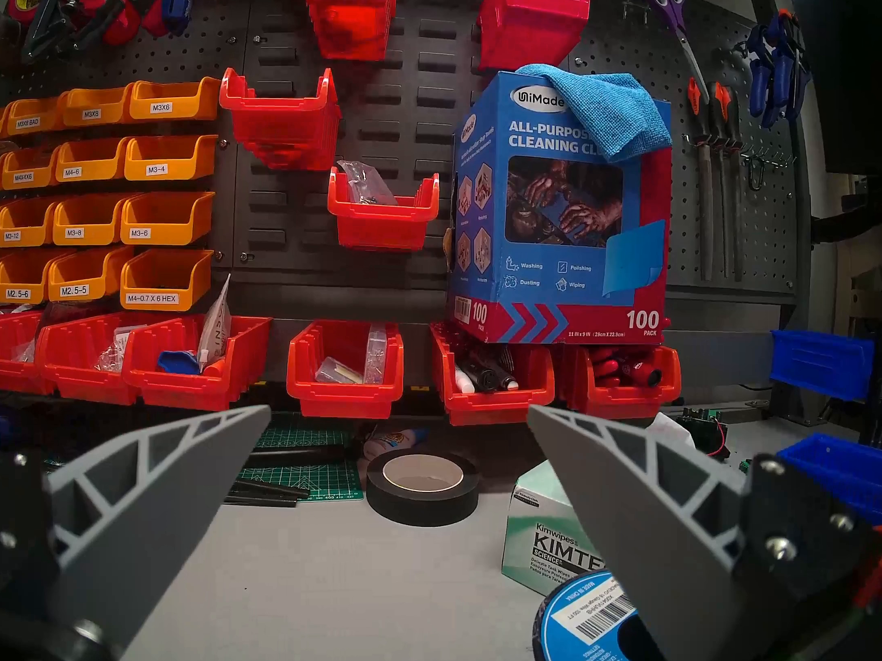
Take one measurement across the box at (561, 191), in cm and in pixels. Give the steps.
Physical size: about 21.4 cm
Edges: (555, 342), (565, 101)
Size in the image = sqrt((565 - 555)^2 + (342 - 101)^2) = 241 px
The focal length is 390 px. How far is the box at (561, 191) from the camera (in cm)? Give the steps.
Distance = focal length * physical size / size in the image = 390 * 21.4 / 241 = 34.6 cm
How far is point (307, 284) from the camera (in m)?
0.53
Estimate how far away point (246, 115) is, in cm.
35.8
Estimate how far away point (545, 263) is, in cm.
34.0
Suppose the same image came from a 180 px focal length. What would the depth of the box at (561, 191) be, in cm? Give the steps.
Distance = focal length * physical size / size in the image = 180 * 21.4 / 241 = 16.0 cm
